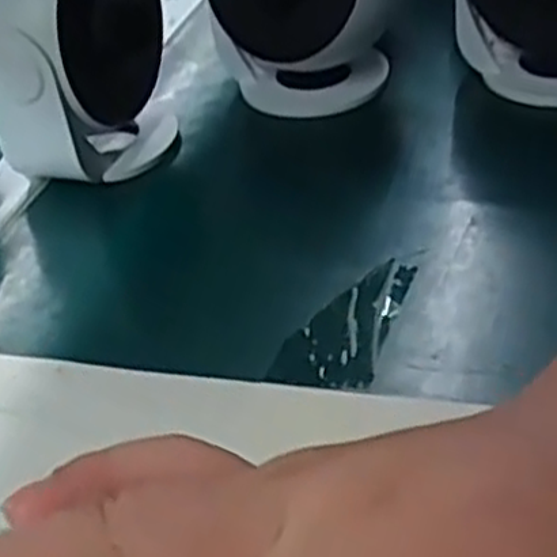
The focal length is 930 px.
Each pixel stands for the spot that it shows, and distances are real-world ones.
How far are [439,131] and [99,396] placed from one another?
0.880 feet

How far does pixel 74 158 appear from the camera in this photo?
1.638 feet

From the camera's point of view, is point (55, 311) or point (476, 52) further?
point (476, 52)

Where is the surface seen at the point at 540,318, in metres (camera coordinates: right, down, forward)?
(0.112, 0.017, 0.393)

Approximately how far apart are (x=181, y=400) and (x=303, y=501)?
9.42 inches

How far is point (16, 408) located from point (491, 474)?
0.923ft

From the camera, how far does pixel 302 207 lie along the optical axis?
1.659 feet

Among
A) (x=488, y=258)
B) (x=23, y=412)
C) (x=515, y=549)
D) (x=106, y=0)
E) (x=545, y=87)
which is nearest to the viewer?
(x=515, y=549)

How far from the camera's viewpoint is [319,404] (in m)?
0.38

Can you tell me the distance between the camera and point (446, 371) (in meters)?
0.38

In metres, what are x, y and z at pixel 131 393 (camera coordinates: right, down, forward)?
(-0.061, 0.047, 0.388)

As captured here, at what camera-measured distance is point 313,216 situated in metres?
0.49

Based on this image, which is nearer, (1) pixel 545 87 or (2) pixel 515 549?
(2) pixel 515 549

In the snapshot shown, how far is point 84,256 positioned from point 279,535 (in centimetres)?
39.3

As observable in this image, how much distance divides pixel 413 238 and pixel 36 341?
18.3 cm

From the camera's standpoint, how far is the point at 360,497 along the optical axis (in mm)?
145

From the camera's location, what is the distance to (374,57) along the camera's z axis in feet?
1.94

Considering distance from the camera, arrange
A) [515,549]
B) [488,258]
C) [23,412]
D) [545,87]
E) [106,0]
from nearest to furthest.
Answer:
1. [515,549]
2. [23,412]
3. [488,258]
4. [106,0]
5. [545,87]

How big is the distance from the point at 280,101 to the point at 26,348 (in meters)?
0.23

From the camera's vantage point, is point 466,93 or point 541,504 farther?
point 466,93

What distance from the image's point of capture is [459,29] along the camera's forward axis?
572mm

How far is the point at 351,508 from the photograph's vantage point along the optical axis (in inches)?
5.67

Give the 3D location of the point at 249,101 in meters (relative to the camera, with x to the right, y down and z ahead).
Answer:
(-0.018, -0.111, 0.585)
